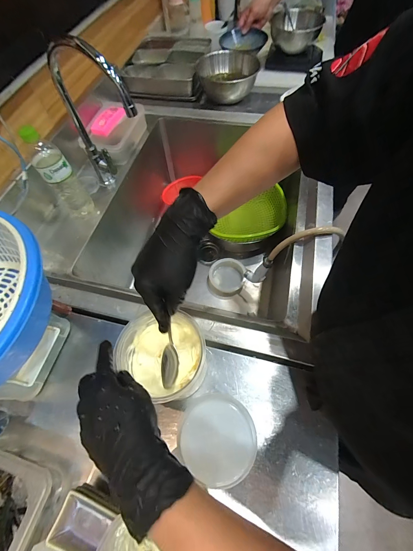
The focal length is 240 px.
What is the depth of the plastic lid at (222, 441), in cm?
37.6
